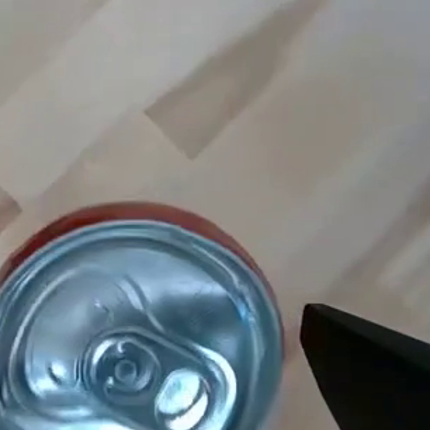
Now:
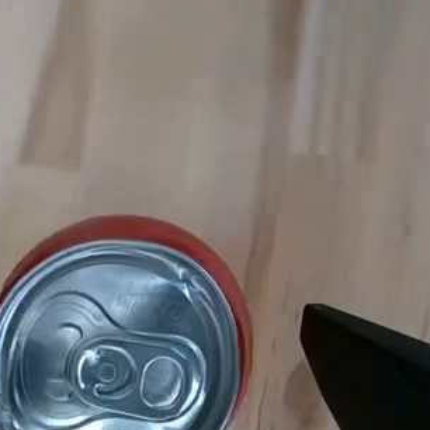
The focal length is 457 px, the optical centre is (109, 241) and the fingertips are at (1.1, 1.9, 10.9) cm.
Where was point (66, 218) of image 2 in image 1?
[149, 192]
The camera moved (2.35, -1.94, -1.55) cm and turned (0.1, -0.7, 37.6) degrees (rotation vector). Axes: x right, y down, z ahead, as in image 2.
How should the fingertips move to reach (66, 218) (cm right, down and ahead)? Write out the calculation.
Same point in image 1: (149, 192)
Lens distortion: small
With the camera's turn undone = (149, 192) rotated by (-0.1, 0.7, -37.6) degrees = (116, 177)
Disparity in x = 116 - 66 = 50 px
Pixels from centre = 116 - 109 = 7 px
Depth = (focal length * move right - pixels from centre * move ahead) / disparity = (457 * 2.35 - 7 * (-1.55)) / 50 = (1073.95 - (-10.85)) / 50 = 1084.8 / 50 = 21.7 cm
Right of the camera = (x - centre x) * depth / focal length = (66 - 109) * 21.7 / 457 = -2.0 cm
Down from the camera = (y - centre y) * depth / focal length = (218 - 241) * 21.7 / 457 = -1.1 cm
Offset = (right, down, depth) - fingertips = (-2.0, -1.1, 21.7) - (1.1, 1.9, 10.9) = (-3.1, -3.0, 10.8) cm
Would the fingertips close on that exact spot? no
